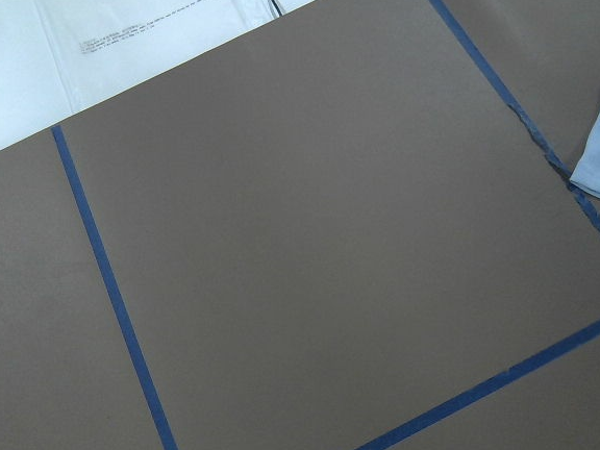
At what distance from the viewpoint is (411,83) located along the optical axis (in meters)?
0.468

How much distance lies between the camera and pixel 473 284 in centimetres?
40.6

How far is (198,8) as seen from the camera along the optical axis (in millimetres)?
648

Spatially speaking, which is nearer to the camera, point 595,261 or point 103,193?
point 595,261

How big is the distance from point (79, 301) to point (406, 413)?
0.299 meters

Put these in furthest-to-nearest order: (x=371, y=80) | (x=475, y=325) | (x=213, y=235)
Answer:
(x=371, y=80), (x=213, y=235), (x=475, y=325)

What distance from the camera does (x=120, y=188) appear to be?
467mm

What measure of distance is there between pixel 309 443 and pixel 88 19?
60.7cm

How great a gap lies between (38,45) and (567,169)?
0.661 metres

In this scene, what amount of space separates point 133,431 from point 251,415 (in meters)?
0.099

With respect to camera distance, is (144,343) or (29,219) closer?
(144,343)

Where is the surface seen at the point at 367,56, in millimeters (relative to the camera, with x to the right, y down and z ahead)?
(67, -167, 482)

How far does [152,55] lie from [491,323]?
1.694ft

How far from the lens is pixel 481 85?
0.460 m

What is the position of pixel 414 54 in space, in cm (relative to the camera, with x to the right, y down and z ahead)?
(11.2, -16.8, 47.7)

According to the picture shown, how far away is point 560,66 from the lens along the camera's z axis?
45.8cm

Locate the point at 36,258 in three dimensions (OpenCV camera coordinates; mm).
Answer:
(-245, 32, 453)

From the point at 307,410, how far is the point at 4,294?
11.63 inches

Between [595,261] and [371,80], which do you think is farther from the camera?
[371,80]

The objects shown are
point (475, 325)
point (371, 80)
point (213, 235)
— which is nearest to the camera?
point (475, 325)

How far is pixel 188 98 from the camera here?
19.23 inches

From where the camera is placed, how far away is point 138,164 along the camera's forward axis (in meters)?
0.472

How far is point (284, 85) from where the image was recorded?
0.482 m
